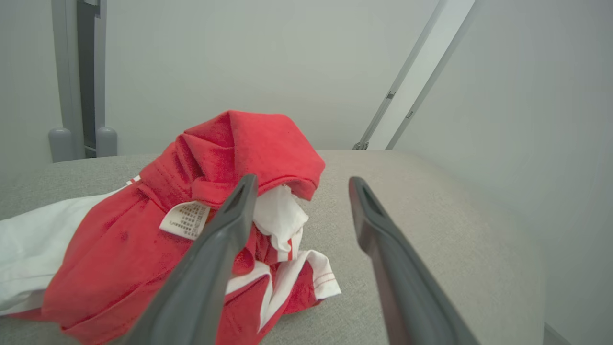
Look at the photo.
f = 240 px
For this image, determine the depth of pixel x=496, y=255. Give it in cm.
~45.6 cm
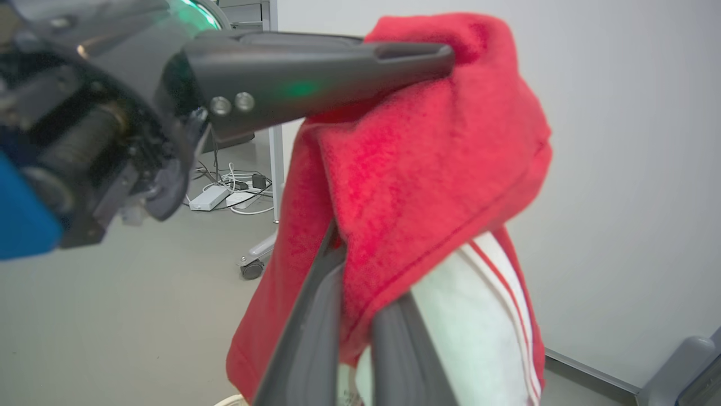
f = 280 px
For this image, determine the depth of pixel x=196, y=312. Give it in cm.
~69.7 cm
